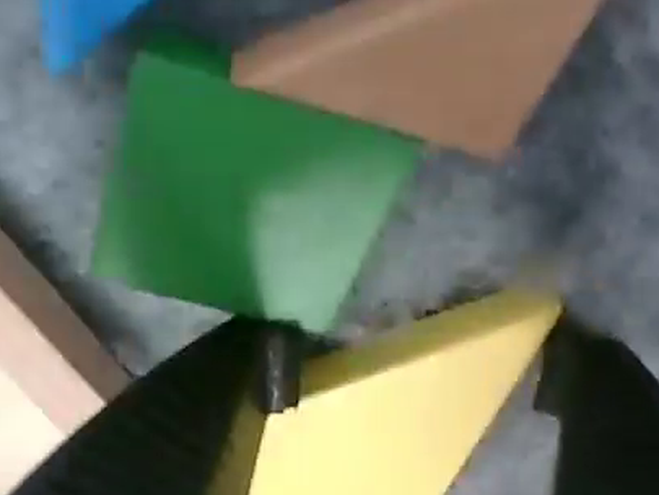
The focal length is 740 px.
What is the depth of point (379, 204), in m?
0.102
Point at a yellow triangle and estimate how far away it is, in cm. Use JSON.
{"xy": [368, 468], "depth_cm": 13.5}
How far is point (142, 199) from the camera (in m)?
0.102
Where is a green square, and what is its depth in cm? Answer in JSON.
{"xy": [246, 201], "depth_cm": 10.3}
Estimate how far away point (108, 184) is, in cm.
10.0
